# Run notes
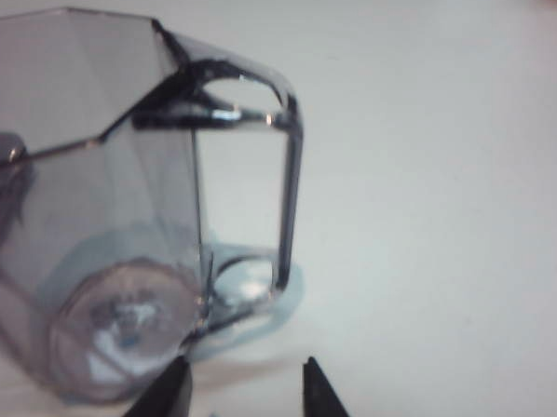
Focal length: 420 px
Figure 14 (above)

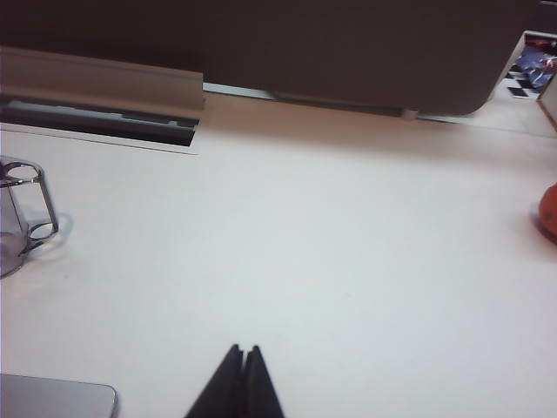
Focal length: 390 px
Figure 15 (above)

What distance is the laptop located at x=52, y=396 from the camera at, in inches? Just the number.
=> 11.1
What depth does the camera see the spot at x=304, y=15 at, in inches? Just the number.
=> 19.9
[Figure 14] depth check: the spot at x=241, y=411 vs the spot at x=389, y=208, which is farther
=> spot at x=389, y=208
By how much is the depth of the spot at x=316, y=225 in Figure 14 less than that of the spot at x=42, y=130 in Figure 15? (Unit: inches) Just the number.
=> 12.5
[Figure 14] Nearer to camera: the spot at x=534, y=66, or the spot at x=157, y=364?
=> spot at x=157, y=364
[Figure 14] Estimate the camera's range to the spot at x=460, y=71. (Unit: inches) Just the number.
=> 12.0
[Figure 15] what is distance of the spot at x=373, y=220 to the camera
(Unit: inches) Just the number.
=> 18.4
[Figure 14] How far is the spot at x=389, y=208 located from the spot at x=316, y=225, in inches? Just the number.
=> 1.5
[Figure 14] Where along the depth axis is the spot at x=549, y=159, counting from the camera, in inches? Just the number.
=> 9.1
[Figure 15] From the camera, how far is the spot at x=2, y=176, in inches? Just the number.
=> 12.7
